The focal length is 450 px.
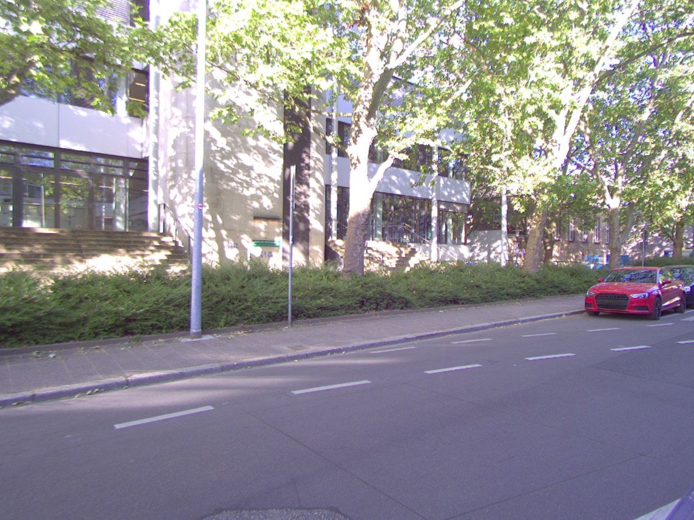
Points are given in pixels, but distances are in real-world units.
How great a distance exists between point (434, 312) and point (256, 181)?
31.1 feet

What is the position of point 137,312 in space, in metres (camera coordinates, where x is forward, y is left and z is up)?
(7.79, 3.60, -0.87)

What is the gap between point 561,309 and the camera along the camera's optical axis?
43.9 ft

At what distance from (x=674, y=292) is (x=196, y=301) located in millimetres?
12950

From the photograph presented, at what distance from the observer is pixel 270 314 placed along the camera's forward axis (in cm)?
925

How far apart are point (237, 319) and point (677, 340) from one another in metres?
8.49

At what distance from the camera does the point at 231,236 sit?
56.3ft

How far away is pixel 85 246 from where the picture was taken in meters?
14.0

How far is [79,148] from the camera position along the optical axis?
59.5 ft

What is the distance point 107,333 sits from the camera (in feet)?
24.4

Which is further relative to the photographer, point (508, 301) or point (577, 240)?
point (577, 240)

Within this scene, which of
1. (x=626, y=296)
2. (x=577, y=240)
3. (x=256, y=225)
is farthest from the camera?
(x=577, y=240)

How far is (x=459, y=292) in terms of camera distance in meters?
13.2

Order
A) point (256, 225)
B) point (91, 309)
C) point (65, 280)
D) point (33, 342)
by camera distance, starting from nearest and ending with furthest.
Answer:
1. point (33, 342)
2. point (91, 309)
3. point (65, 280)
4. point (256, 225)

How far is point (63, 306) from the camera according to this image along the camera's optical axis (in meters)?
7.39

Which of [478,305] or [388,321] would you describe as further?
[478,305]

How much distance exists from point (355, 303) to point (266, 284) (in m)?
2.11

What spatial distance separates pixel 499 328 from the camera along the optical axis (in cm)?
1022

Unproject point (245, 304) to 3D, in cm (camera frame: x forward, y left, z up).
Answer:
(915, 207, -88)

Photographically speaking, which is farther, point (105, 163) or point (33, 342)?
point (105, 163)

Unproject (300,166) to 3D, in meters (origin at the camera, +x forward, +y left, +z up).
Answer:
(19.11, 1.98, 3.83)

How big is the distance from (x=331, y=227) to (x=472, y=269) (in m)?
7.74

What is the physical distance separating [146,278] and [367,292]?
490 centimetres
